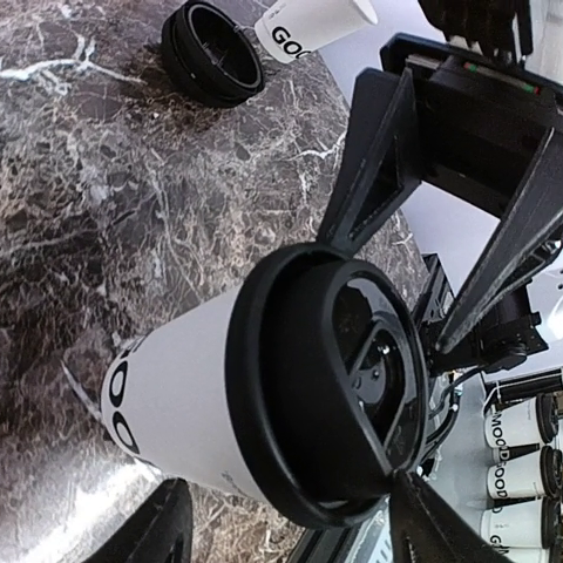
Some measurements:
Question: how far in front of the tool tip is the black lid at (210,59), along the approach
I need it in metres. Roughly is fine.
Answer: About 0.21 metres.

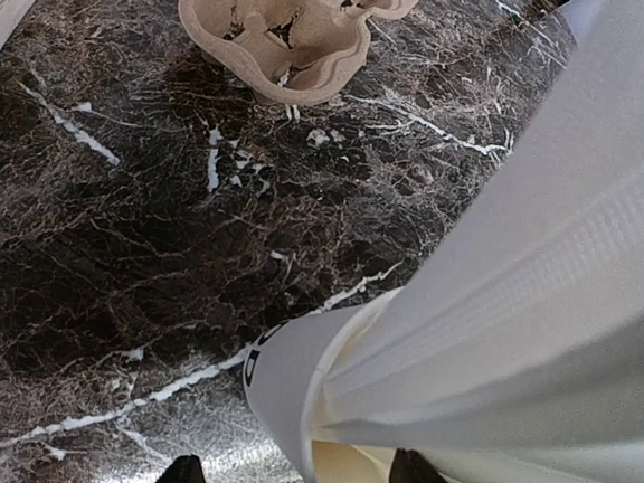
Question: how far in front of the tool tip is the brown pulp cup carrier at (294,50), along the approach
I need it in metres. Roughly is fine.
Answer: About 0.21 metres.

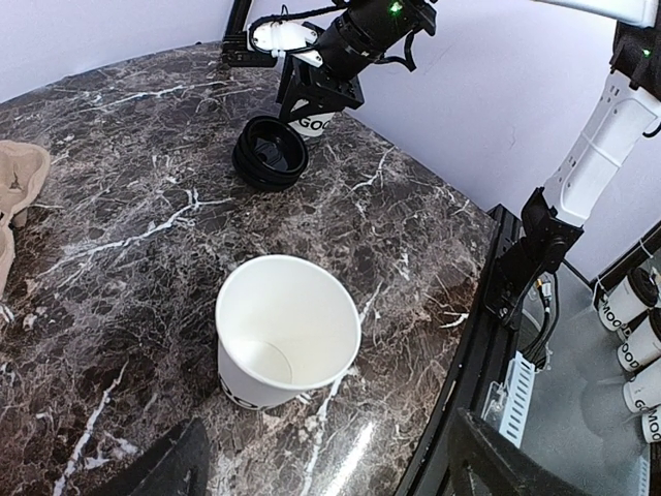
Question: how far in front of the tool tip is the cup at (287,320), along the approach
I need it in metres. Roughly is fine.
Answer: About 0.16 metres.

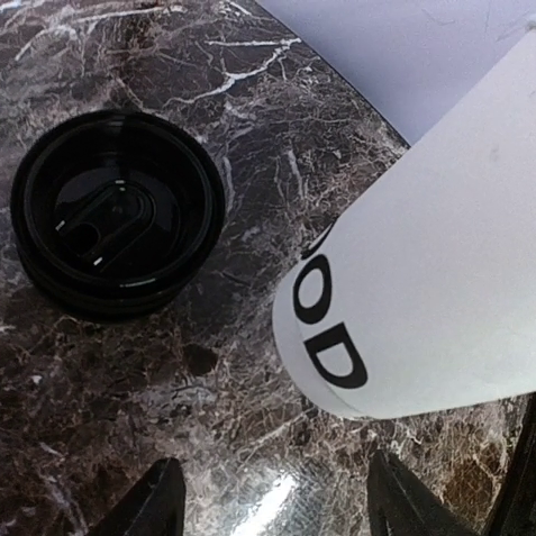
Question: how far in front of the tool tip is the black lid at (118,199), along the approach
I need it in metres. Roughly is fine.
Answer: About 0.10 metres.

